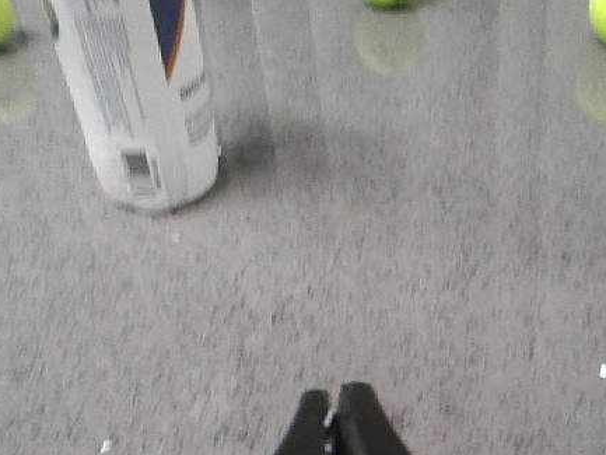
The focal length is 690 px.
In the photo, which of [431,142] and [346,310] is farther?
[431,142]

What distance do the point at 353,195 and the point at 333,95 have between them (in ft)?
0.412

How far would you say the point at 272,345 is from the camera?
1.042 feet

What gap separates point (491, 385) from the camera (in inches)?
11.31

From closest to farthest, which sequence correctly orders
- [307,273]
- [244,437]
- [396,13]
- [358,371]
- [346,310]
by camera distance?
[244,437], [358,371], [346,310], [307,273], [396,13]

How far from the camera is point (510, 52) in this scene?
1.745ft

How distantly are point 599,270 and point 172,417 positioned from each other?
0.214 metres

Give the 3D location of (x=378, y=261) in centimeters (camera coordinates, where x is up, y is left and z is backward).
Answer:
(-1.7, -3.9, -35.7)

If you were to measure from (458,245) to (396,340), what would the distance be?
2.97 inches

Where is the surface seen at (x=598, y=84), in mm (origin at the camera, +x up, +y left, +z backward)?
(100, -208, -482)

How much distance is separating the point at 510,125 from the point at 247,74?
20.8 cm

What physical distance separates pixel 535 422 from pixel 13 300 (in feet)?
0.848

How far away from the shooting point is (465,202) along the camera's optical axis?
1.278ft

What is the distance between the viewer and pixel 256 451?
274mm

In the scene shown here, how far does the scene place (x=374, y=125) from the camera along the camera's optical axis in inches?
18.34

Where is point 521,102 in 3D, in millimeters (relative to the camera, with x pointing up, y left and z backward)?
(86, -150, -472)

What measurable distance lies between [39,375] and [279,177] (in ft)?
0.592

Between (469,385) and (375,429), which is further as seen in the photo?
(469,385)

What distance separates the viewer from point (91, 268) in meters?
0.373

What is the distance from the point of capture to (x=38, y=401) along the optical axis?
0.999 ft

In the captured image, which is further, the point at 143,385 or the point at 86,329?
the point at 86,329

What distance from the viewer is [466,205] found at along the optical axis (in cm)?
38.7

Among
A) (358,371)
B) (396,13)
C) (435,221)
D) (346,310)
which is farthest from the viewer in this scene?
(396,13)
